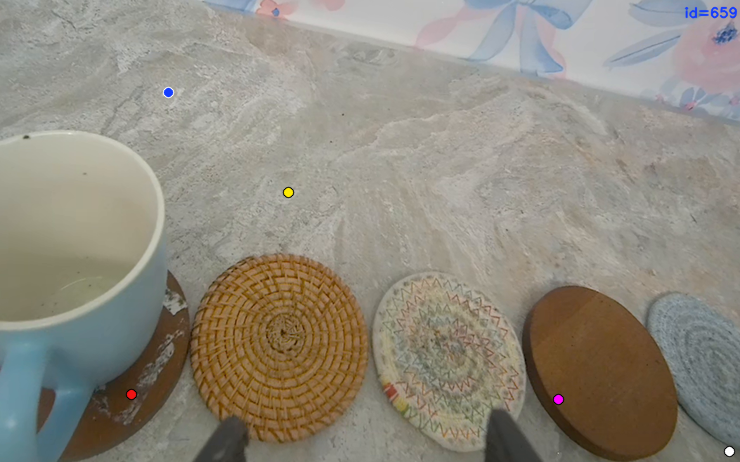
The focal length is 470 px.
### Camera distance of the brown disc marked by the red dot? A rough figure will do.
25cm.

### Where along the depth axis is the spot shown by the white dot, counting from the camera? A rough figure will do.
35cm.

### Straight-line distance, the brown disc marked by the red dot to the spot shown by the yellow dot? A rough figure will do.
16cm.

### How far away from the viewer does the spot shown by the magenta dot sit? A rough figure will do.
32cm.

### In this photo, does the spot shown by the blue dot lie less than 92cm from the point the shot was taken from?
Yes.

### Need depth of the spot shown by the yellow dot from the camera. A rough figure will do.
36cm.

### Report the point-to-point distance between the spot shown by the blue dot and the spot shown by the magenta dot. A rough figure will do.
36cm.

